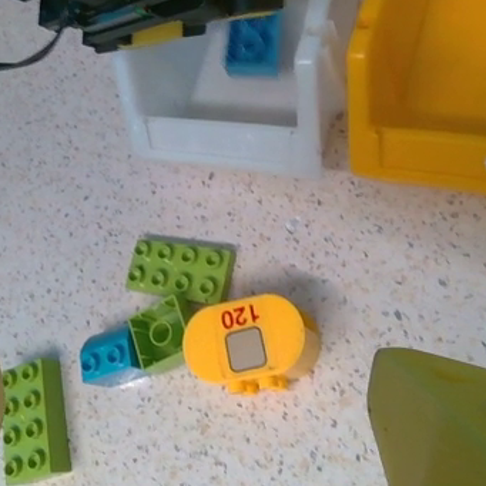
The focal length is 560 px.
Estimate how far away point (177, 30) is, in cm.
28.8
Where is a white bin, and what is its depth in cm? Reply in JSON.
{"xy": [217, 128], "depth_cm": 31.0}
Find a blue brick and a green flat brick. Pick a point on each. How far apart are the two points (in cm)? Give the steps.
Blue brick: pixel (254, 46), depth ≈ 35.4 cm
Green flat brick: pixel (181, 267), depth ≈ 32.7 cm
Offset in the image plane ≈ 14.3 cm
Depth offset = 35.4 - 32.7 = 2.7 cm
Straight-line distance = sqrt(offset in the image plane^2 + depth offset^2) = sqrt(14.3^2 + 2.7^2) = 14.6 cm
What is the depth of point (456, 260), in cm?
27.1
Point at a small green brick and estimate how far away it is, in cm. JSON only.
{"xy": [157, 332], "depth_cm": 30.6}
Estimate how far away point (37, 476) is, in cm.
30.4
